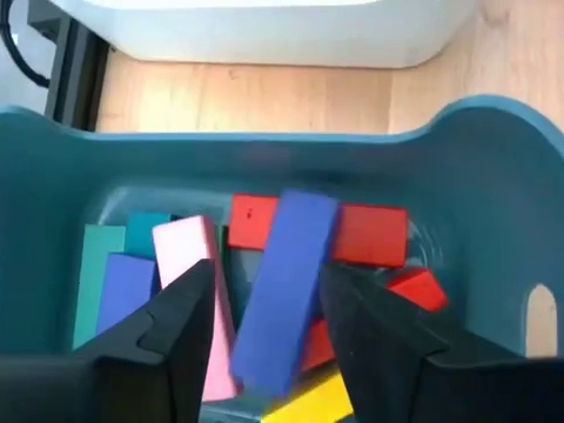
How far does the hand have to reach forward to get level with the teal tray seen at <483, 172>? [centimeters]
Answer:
about 2.0 cm
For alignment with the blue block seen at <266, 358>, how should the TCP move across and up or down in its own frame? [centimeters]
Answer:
right 0.1 cm and down 4.3 cm
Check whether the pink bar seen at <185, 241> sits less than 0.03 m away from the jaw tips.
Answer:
no
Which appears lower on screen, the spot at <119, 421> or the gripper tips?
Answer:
the spot at <119, 421>
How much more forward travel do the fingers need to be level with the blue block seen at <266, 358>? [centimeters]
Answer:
about 1.8 cm
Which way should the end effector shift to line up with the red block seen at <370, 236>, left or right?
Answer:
right
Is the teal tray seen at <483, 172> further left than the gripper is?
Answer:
no
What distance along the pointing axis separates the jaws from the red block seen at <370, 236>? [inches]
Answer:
about 1.8 in
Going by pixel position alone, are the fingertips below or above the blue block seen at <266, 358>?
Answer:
above
